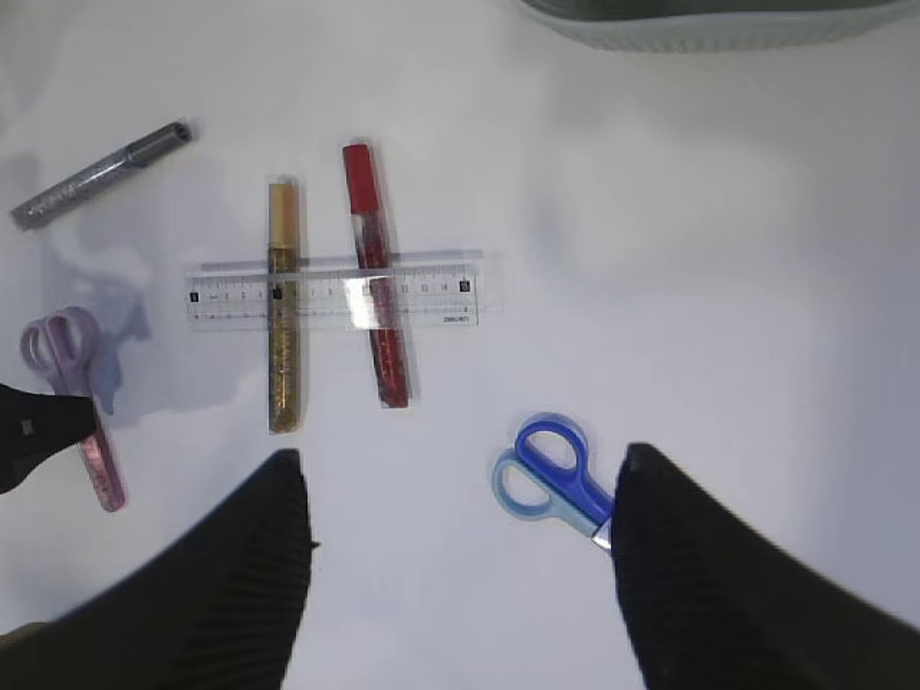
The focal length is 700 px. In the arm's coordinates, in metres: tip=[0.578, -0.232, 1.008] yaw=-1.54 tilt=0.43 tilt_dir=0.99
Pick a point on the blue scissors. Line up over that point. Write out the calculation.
Blue scissors: at (577, 502)
Where the gripper would land: (611, 291)
Gap right in the picture ≈ -0.011 m
Gap up in the picture ≈ -0.099 m
Picture right, in the arm's axes = (cos(yaw), sin(yaw)) = (cos(-1.54), sin(-1.54)) = (0.031, -1.000)
Picture up, in the arm's axes = (-sin(yaw), cos(yaw)) = (1.000, 0.031)
Move = gap right × picture right + gap up × picture up = -0.011 × (0.031, -1.000) + (-0.099) × (1.000, 0.031) = (-0.099, 0.008) m
New position = tip + move = (0.578, -0.232) + (-0.099, 0.008) = (0.479, -0.224) m
Distance to move = √((-0.099)² + 0.008²) = 0.099 m
Already lined up (within 0.02 m)? 0.099 ≥ 0.02, so no
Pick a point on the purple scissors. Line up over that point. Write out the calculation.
Purple scissors: at (59, 341)
Where the gripper would land: (611, 291)
Gap right in the picture ≈ -0.323 m
Gap up in the picture ≈ -0.044 m
Picture right, in the arm's axes = (cos(yaw), sin(yaw)) = (cos(-1.54), sin(-1.54)) = (0.031, -1.000)
Picture up, in the arm's axes = (-sin(yaw), cos(yaw)) = (1.000, 0.031)
Move = gap right × picture right + gap up × picture up = -0.323 × (0.031, -1.000) + (-0.044) × (1.000, 0.031) = (-0.054, 0.322) m
New position = tip + move = (0.578, -0.232) + (-0.054, 0.322) = (0.524, 0.090) m
Distance to move = √((-0.054)² + 0.322²) = 0.326 m
Already lined up (within 0.02 m)? 0.326 ≥ 0.02, so no
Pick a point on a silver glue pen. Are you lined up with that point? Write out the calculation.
Silver glue pen: at (49, 204)
Where the gripper would land: (611, 291)
Gap right in the picture ≈ -0.315 m
Gap up in the picture ≈ 0.036 m
Picture right, in the arm's axes = (cos(yaw), sin(yaw)) = (cos(-1.54), sin(-1.54)) = (0.031, -1.000)
Picture up, in the arm's axes = (-sin(yaw), cos(yaw)) = (1.000, 0.031)
Move = gap right × picture right + gap up × picture up = -0.315 × (0.031, -1.000) + 0.036 × (1.000, 0.031) = (0.026, 0.316) m
New position = tip + move = (0.578, -0.232) + (0.026, 0.316) = (0.604, 0.084) m
Distance to move = √(0.026² + 0.316²) = 0.317 m
Lined up (within 0.02 m)? 0.317 ≥ 0.02, so no
